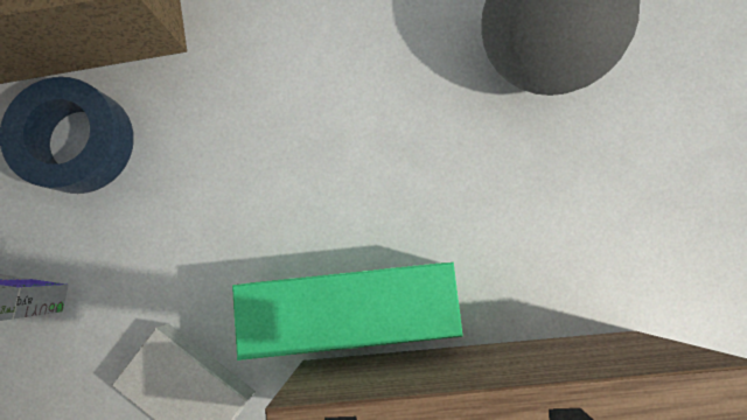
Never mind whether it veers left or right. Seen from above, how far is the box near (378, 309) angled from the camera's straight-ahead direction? 87 deg
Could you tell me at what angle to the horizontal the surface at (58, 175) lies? 0 deg
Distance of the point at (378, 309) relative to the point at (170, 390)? 10.3 centimeters
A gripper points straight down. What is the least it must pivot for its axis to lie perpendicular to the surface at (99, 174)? 89 deg
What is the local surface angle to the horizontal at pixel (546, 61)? 63 deg
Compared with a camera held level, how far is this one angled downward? 83 deg
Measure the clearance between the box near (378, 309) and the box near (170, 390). 1.8 centimeters
